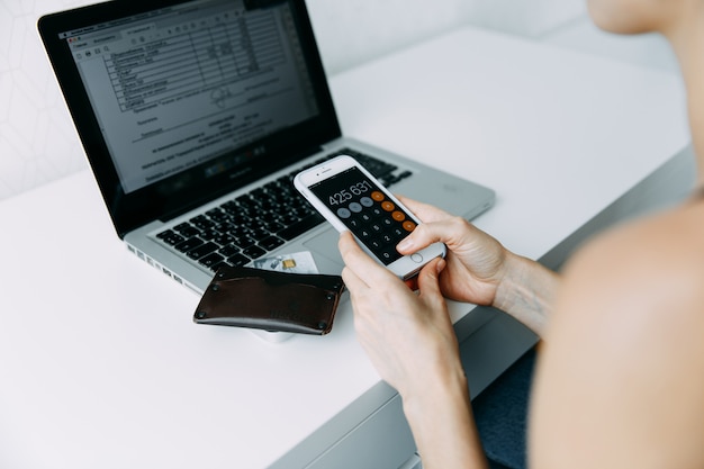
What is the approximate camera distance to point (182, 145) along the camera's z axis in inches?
27.0

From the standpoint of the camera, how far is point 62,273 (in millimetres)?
625

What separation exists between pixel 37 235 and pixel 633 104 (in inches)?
31.7

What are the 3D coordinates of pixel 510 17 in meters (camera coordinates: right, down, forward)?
(0.33, -0.46, 1.29)

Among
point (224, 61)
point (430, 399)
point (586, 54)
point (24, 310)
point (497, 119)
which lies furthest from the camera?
point (586, 54)

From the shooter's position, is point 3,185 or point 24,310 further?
point 3,185

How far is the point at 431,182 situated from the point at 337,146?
15cm

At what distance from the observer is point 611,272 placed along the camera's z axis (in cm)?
27

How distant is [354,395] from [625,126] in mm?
579

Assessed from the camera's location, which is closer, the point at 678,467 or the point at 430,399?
the point at 678,467

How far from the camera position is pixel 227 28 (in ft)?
2.34

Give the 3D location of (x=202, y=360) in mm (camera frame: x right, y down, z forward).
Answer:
(-124, 105, 512)

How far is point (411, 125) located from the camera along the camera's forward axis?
0.88 meters

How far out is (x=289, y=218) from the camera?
65cm

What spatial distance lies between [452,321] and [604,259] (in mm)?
278

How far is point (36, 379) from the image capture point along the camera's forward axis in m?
0.51

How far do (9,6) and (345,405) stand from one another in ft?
2.04

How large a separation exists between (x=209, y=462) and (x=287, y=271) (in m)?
0.19

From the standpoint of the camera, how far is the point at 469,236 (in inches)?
21.4

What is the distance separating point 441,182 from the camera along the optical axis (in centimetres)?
71

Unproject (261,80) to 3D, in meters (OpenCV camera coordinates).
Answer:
(-0.11, -0.19, 0.75)

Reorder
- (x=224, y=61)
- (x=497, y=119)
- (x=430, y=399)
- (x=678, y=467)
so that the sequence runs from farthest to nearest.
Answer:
(x=497, y=119)
(x=224, y=61)
(x=430, y=399)
(x=678, y=467)

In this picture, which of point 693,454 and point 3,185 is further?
point 3,185
